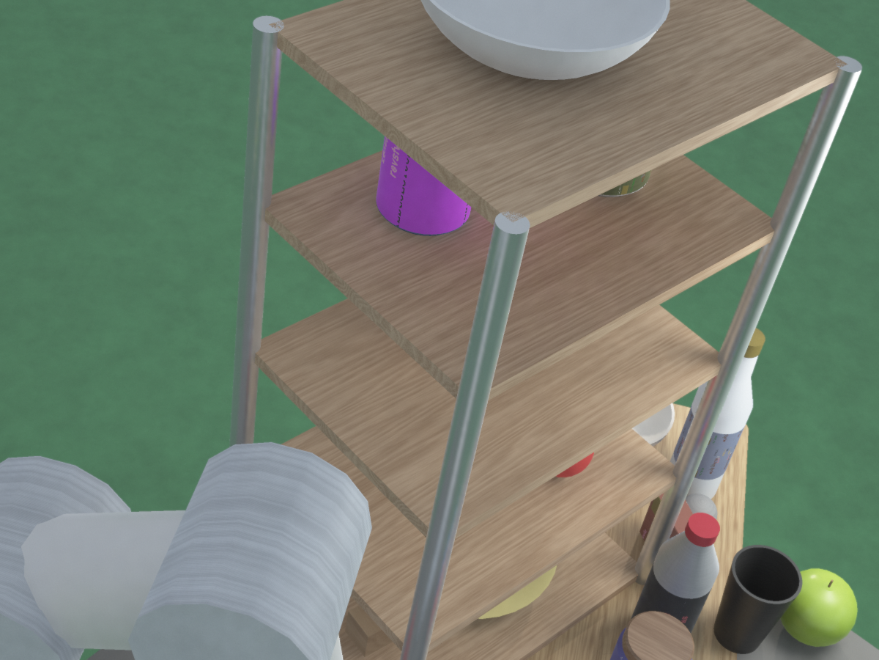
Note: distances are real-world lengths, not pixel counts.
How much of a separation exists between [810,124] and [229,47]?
2534 mm

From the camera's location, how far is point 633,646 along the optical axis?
4.021 feet

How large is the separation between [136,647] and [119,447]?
1.792 m

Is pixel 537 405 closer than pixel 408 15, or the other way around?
pixel 408 15

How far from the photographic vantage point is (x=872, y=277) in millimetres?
3121

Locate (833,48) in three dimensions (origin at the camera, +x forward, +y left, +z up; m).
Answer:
(3.822, -1.077, 0.767)

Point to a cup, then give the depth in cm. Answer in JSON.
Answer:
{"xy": [750, 611], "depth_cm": 136.0}

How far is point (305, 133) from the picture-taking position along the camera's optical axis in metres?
3.209

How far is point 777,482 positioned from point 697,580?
1381mm

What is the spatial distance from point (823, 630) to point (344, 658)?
0.477 m

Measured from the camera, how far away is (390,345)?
120.2cm

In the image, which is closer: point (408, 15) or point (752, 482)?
point (408, 15)

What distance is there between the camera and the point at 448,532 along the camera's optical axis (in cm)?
103.7

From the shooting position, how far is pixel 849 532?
2568 millimetres

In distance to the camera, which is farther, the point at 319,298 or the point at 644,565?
the point at 319,298

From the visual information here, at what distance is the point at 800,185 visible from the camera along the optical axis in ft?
3.611

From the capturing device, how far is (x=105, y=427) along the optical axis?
2.499m

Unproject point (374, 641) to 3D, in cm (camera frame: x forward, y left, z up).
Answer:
(133.1, 6.2, -29.6)
